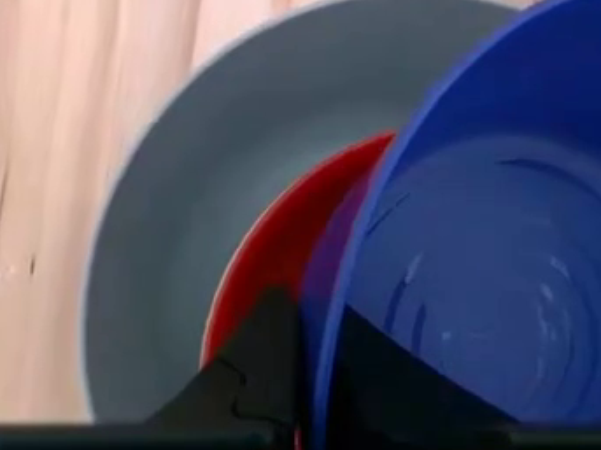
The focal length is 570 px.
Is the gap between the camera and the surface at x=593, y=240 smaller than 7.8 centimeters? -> no
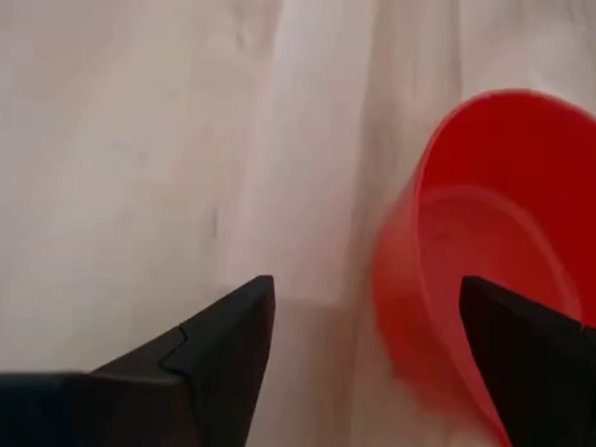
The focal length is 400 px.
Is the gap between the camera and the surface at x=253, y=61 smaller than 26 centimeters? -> yes
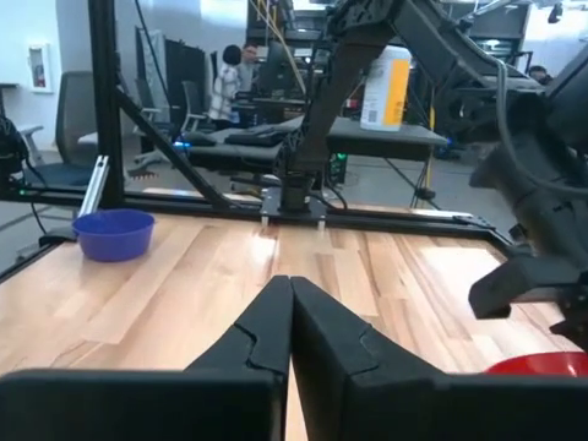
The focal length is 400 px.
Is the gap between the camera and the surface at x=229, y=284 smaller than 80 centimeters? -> yes
